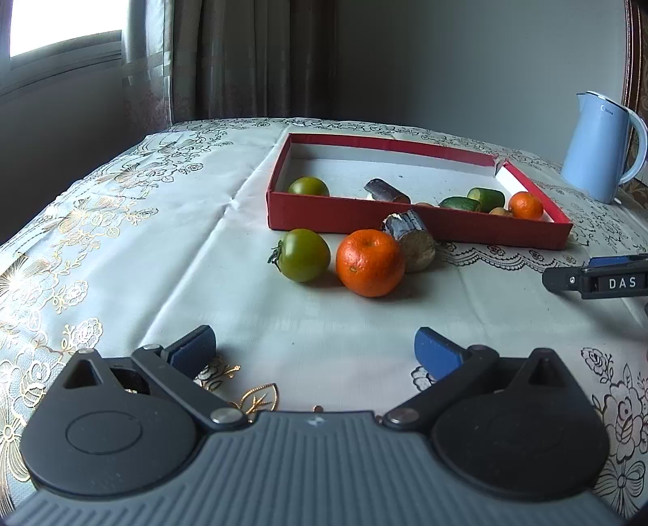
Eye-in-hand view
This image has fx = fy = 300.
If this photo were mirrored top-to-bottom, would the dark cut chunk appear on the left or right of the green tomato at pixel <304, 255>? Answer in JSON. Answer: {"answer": "right"}
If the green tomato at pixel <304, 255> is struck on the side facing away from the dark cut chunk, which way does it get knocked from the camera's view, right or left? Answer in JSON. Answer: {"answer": "right"}
